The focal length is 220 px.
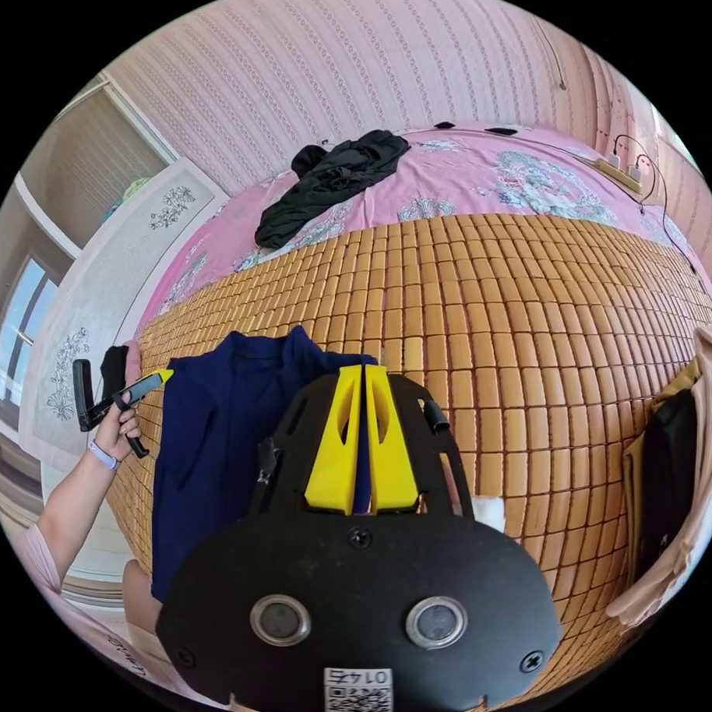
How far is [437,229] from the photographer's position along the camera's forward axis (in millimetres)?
302

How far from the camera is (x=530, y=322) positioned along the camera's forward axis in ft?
0.643

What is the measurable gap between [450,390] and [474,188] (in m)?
0.420

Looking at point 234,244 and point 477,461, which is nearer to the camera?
point 477,461

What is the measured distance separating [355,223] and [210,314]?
37.9cm

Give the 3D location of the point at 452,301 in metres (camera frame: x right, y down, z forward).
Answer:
(0.113, -0.066, 0.241)

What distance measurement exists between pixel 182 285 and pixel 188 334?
0.380 metres

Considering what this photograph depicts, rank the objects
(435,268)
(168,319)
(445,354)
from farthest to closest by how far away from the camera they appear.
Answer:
(168,319) → (435,268) → (445,354)

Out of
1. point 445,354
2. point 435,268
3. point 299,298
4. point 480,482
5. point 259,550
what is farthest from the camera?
point 299,298

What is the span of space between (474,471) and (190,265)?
1.104 m

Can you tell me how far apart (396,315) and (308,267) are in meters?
0.204

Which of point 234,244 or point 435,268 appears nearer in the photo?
point 435,268

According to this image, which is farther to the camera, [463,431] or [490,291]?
[490,291]

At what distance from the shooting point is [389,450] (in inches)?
2.75

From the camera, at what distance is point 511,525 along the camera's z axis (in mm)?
126

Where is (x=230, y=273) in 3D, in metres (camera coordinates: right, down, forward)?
(-0.324, -0.216, 0.497)

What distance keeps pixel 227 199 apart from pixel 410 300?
151.6 cm

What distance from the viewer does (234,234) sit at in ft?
2.133

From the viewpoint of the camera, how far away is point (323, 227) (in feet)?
1.376

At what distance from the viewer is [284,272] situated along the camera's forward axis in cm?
39.2

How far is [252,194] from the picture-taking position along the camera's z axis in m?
0.861

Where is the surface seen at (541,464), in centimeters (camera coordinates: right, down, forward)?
(16.7, 9.5, 13.9)

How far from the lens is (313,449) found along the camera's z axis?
70 mm
